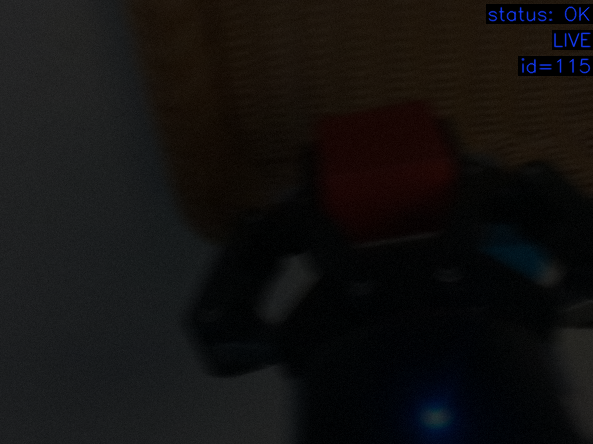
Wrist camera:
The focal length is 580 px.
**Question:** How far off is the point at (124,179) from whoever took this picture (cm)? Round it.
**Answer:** About 37 cm

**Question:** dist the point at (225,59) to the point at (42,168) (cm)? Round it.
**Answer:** About 14 cm

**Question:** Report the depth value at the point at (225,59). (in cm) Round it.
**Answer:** About 33 cm

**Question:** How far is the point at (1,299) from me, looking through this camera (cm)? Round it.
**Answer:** About 41 cm

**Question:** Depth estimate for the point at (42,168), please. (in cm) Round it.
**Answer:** About 37 cm

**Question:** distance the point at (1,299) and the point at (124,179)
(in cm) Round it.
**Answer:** About 13 cm

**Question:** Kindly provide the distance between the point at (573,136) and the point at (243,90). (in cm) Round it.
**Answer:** About 20 cm

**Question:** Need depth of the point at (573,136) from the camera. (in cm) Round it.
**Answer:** About 35 cm

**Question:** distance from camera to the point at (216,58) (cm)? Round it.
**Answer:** About 33 cm

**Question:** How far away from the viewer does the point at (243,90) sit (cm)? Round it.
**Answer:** About 34 cm

